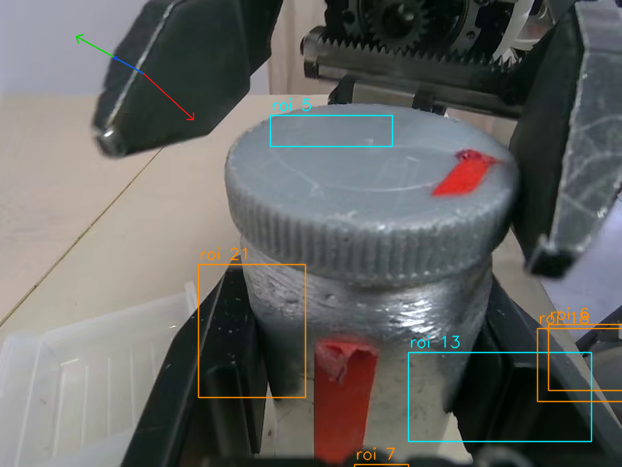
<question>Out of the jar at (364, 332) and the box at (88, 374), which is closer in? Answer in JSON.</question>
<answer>{"value": "jar"}</answer>
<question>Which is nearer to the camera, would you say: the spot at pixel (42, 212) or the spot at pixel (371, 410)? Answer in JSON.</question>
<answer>{"value": "spot at pixel (371, 410)"}</answer>
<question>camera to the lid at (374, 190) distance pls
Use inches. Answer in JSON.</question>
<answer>{"value_in": 2.1}</answer>
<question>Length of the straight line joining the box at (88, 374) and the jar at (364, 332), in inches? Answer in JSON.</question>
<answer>{"value_in": 9.3}</answer>
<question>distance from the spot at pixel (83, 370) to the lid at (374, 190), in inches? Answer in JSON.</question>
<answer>{"value_in": 9.8}</answer>
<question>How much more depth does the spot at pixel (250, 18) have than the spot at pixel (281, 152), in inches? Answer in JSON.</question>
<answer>{"value_in": 0.9}</answer>
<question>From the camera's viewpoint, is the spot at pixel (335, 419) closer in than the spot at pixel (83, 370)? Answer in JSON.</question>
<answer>{"value": true}</answer>
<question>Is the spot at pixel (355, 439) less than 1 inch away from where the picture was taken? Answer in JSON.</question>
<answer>{"value": false}</answer>
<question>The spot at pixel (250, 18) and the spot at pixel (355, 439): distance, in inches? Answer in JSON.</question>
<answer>{"value_in": 3.5}</answer>
